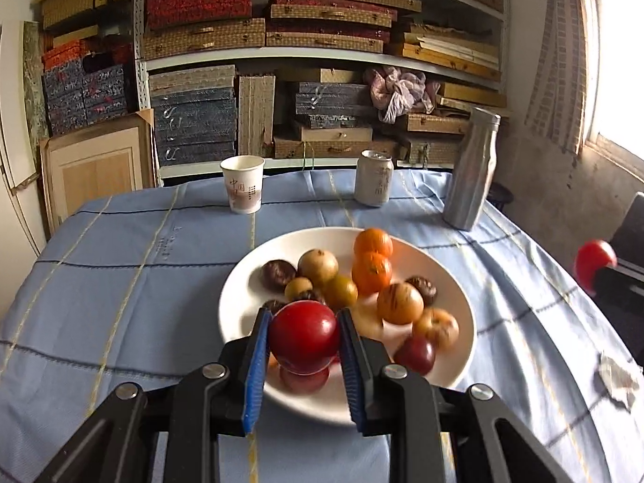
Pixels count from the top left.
Q1. Which of the red fruit located at (304, 336) or the paper cup could the wrist camera touch with a longer straight move?
A1. the paper cup

Q2. To slide the tall metal bottle located at (471, 170) horizontally in the image until it touches the paper cup, which way does the tall metal bottle located at (471, 170) move, right or left?
A2. left

Q3. Which side edge of the image, left or right, would the tall metal bottle located at (471, 170) reach first if pushed sideways along the shortest route out?
A3. right

Q4. Compared with the red fruit located at (304, 336), does the paper cup have more room between it and the photo's bottom edge?
A4. yes

Q5. Relative to the paper cup, does the red fruit located at (304, 336) belong to the foreground or the background of the shot?
A5. the foreground

